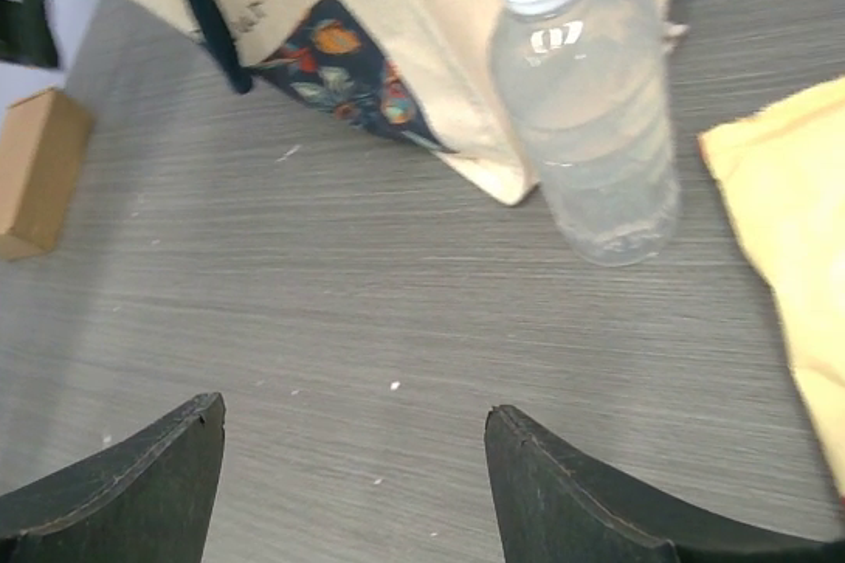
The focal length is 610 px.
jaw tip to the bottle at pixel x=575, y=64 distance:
15.0 cm
